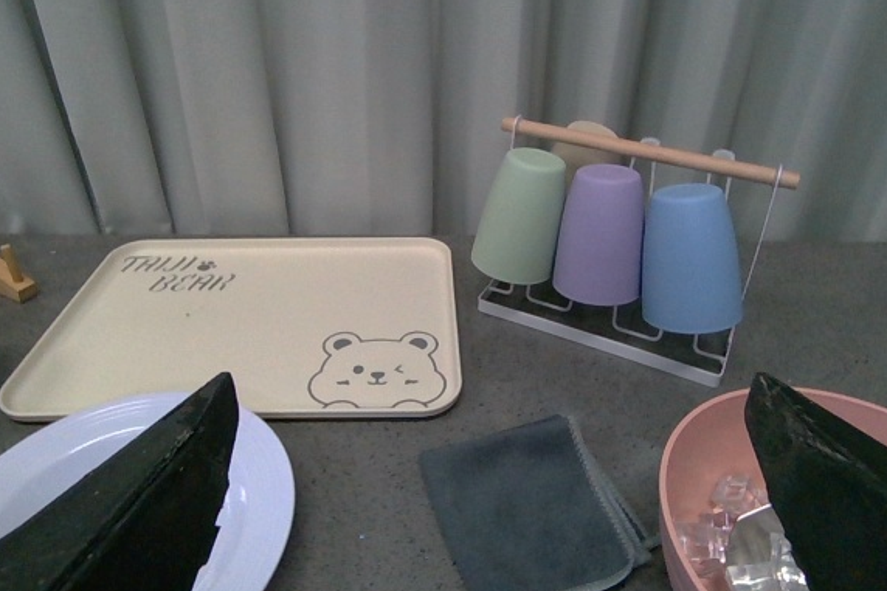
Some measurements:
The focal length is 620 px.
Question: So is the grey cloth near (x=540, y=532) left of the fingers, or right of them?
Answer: Right.

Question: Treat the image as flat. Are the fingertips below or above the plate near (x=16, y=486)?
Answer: Above.

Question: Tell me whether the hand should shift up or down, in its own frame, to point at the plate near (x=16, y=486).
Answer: Down.

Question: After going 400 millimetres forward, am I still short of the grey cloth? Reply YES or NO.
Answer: NO.

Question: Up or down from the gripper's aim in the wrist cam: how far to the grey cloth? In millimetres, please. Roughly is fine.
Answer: Down by 288 millimetres.

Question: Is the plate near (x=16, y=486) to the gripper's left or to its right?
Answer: Left.

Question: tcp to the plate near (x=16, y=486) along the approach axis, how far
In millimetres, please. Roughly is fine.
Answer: Approx. 194 millimetres.

